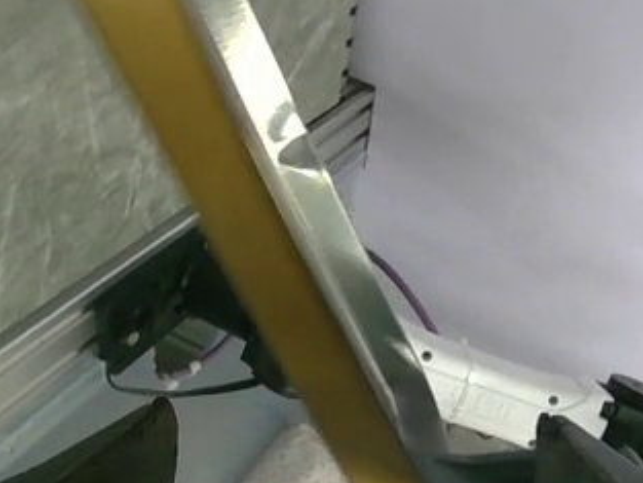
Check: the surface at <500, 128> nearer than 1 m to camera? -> Yes.
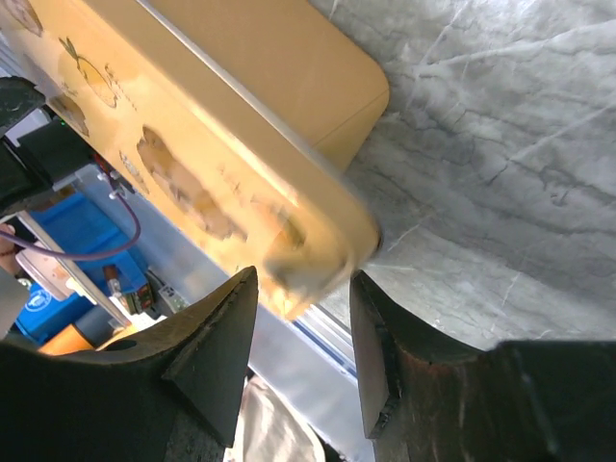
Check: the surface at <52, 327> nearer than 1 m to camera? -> No.
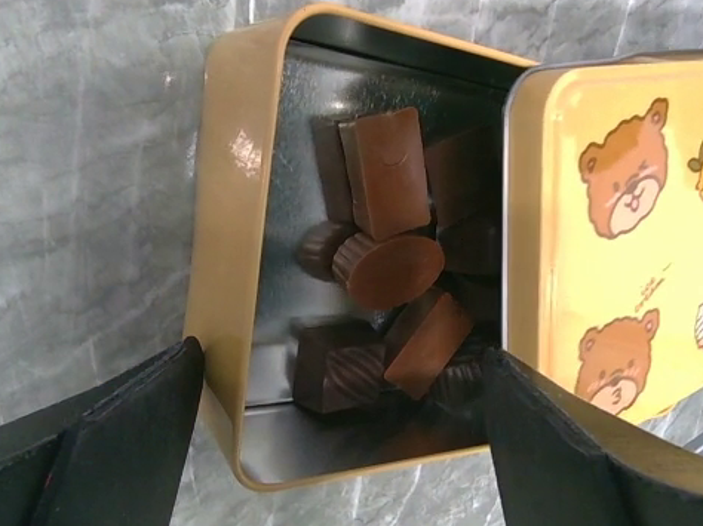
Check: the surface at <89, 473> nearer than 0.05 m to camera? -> No.
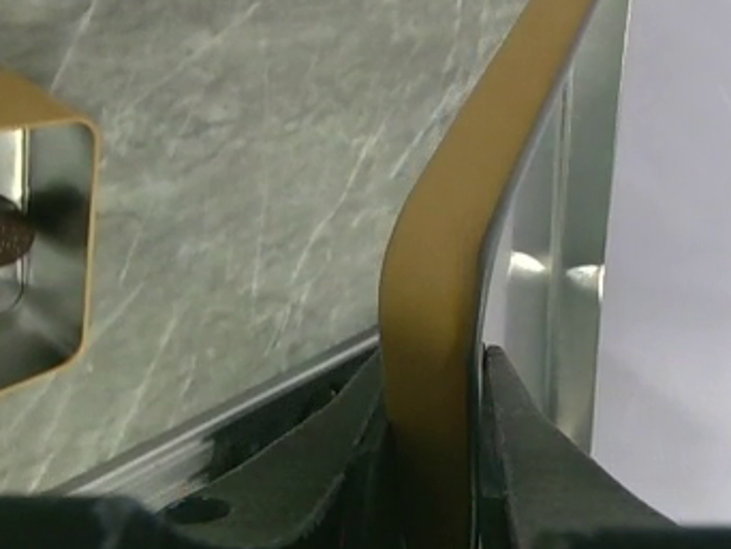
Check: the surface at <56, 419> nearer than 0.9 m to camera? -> Yes.
